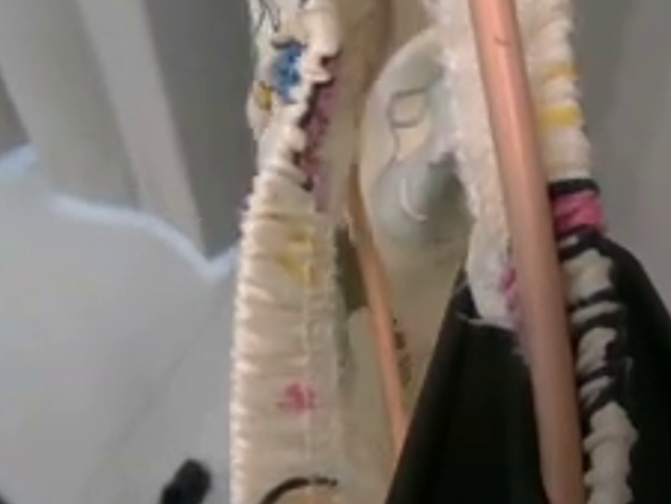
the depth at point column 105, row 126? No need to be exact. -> Approximately 1.3 m.
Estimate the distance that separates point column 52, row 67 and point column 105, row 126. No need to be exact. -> Approximately 0.1 m.
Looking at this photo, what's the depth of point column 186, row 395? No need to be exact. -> Approximately 1.2 m.
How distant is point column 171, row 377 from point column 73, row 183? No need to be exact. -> Approximately 0.3 m.
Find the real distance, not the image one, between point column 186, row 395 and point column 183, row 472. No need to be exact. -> Approximately 0.1 m.
